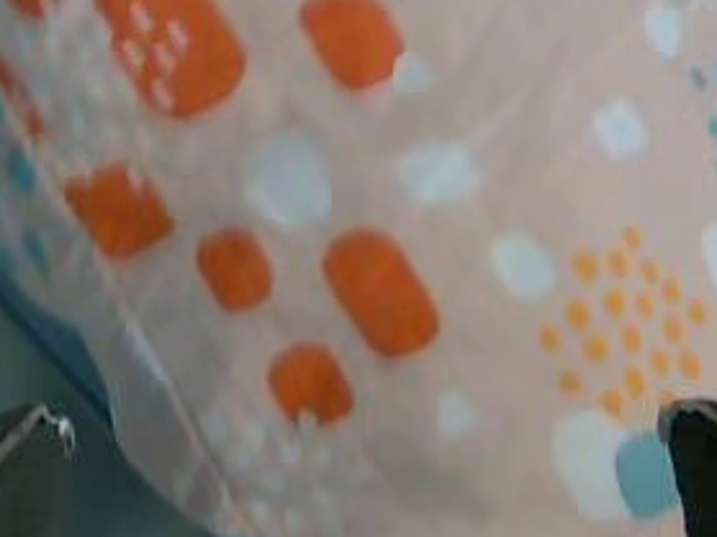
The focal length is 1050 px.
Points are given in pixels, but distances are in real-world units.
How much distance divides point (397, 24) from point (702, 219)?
11.0 centimetres

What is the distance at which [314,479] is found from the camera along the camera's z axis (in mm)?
288

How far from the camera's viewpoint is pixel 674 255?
31.6cm

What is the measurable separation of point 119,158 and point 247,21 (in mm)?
52

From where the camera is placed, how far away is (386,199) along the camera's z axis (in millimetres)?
292

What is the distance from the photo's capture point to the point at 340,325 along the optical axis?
287mm

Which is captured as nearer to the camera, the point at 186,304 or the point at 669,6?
the point at 186,304

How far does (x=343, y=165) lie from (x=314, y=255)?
0.03 meters

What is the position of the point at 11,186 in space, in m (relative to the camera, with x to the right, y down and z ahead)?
(-0.098, -0.023, 0.291)

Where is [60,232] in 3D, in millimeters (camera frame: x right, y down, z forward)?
(-83, -10, 287)

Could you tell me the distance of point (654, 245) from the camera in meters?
0.31

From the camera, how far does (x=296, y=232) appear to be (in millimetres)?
287

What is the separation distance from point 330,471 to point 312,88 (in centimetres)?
10.6

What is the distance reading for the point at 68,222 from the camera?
0.938 ft

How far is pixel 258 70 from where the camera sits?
29.1 cm

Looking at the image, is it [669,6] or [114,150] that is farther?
[669,6]

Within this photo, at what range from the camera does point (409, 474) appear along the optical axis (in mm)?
288

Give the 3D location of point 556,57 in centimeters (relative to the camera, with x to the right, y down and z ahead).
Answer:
(5.7, -6.1, 31.6)

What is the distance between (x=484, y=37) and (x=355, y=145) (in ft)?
0.17

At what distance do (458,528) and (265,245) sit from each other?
3.72 inches
